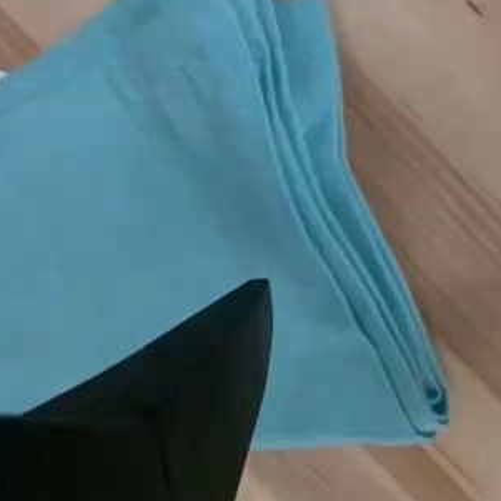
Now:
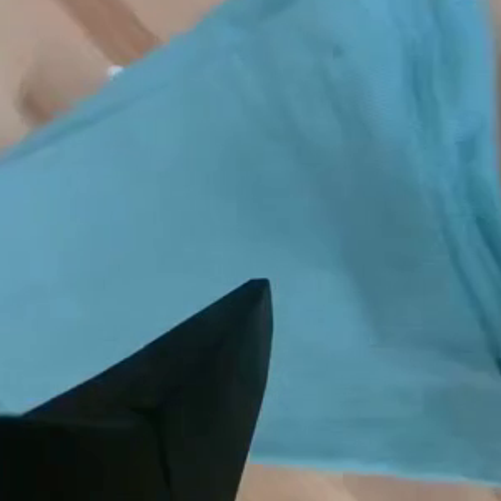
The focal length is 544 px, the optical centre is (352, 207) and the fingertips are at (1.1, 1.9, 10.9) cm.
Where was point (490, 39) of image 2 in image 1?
[332, 41]
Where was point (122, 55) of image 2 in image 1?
[5, 62]
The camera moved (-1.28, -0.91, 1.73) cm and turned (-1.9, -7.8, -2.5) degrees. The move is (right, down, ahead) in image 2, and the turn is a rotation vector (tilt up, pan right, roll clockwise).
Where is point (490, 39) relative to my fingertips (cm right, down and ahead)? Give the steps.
In image 1: (332, 41)
Lens distortion: small
Without the rotation = (332, 41) rotated by (1.9, 7.8, 2.5) degrees = (414, 21)
Parallax in x = 414 - 490 = -76 px
Pixels from centre = 414 - 352 = 62 px
Depth = (focal length * move right - pixels from centre * move ahead) / parallax = (544 * (-1.28) - 62 * 1.73) / (-76) = (-696.32 - 107.26) / (-76) = -803.58 / (-76) = 10.6 cm
Right of the camera = (x - centre x) * depth / focal length = (490 - 352) * 10.6 / 544 = 2.7 cm
Down from the camera = (y - centre y) * depth / focal length = (39 - 207) * 10.6 / 544 = -3.3 cm
From the fingertips = (right, down, depth) - fingertips = (2.7, -3.3, 10.6) - (1.1, 1.9, 10.9) = (1.6, -5.2, -0.3) cm
Between the fingers? no
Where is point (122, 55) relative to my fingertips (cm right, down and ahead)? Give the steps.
In image 1: (5, 62)
Lens distortion: small, but the shift is too small to rely on once the turn is undone
Depth by eye ≈ 13.9 cm
Right of the camera = (x - centre x) * depth / focal length = (122 - 352) * 13.9 / 544 = -5.9 cm
Down from the camera = (y - centre y) * depth / focal length = (55 - 207) * 13.9 / 544 = -3.9 cm
From the fingertips = (right, down, depth) - fingertips = (-5.9, -3.9, 13.9) - (1.1, 1.9, 10.9) = (-7.0, -5.8, 3.0) cm
Between the fingers? no
